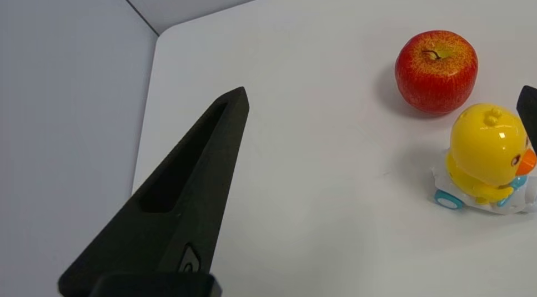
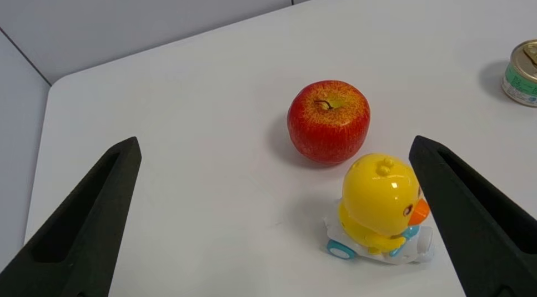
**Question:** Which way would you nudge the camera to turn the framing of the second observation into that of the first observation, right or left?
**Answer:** left

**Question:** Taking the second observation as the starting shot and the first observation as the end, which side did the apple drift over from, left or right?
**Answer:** left

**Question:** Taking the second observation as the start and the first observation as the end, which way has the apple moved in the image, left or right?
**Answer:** right

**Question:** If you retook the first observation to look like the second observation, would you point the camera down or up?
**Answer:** up

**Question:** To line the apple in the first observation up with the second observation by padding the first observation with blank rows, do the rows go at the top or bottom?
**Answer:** top

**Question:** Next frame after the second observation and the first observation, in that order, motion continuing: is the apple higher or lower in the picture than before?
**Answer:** higher

